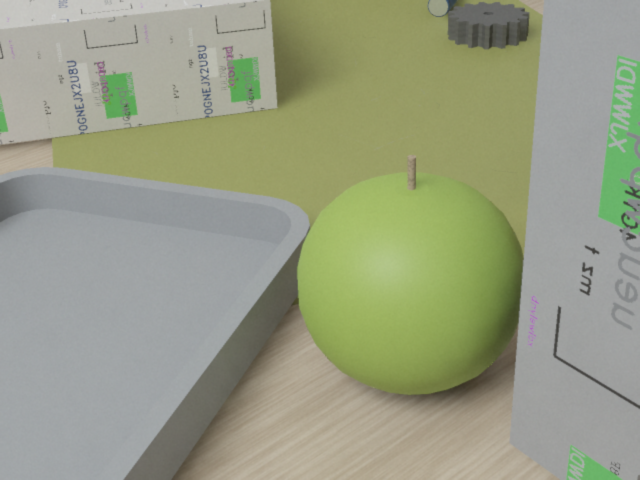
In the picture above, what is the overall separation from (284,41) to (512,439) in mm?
373

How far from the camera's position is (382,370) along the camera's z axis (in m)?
0.27

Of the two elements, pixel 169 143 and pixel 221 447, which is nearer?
pixel 221 447

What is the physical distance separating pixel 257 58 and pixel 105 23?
0.08 meters

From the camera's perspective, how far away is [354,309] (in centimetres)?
26.8

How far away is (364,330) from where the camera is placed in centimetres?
26.8

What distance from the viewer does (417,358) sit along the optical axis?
0.27m

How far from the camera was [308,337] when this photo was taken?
329mm

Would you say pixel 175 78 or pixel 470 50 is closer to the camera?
pixel 175 78

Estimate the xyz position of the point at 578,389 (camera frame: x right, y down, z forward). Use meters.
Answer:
(0.067, 0.039, 0.247)

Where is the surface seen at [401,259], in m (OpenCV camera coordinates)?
(0.022, 0.005, 0.264)

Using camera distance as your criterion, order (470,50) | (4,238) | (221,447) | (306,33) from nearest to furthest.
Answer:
(221,447) < (4,238) < (470,50) < (306,33)

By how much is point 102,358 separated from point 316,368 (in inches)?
2.76

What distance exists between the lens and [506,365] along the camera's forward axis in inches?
12.26

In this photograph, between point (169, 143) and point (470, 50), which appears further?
point (470, 50)

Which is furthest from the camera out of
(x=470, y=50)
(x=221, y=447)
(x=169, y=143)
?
(x=470, y=50)

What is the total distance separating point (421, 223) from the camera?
268 millimetres

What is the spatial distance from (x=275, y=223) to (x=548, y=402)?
0.14m

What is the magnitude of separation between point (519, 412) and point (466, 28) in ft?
1.15

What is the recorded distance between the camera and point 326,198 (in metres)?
0.41

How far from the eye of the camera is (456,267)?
264 mm

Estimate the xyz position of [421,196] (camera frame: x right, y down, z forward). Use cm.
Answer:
(2.9, -1.3, 27.7)

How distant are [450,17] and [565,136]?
372 mm
